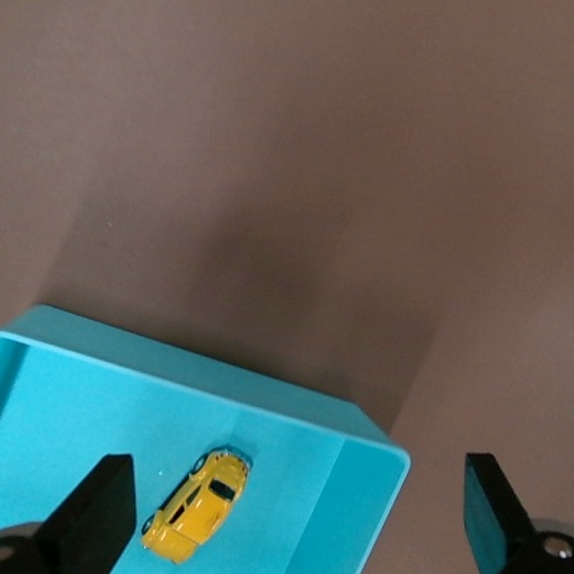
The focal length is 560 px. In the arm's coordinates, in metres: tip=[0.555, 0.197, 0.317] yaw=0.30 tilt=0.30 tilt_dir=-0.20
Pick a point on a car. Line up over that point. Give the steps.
Car: pixel (198, 505)
Spot straight below the gripper: (223, 245)
Offset right in the image ≈ -0.037 m
Offset up in the image ≈ -0.208 m
Image right, in the arm's axes = (cos(yaw), sin(yaw)) = (cos(0.30), sin(0.30)) = (0.955, 0.296)
Image up, in the arm's axes = (-sin(yaw), cos(yaw)) = (-0.296, 0.955)
Move = offset right × image right + offset up × image up = -0.037 × (0.955, 0.296) + (-0.208) × (-0.296, 0.955) = (0.026, -0.210) m
New position = tip + move = (0.555, 0.197) + (0.026, -0.210) = (0.581, -0.013) m
Length of the move = √(0.026² + (-0.210)²) = 0.212 m
Lined up before the move (within 0.02 m)? 0.212 ≥ 0.02, so no
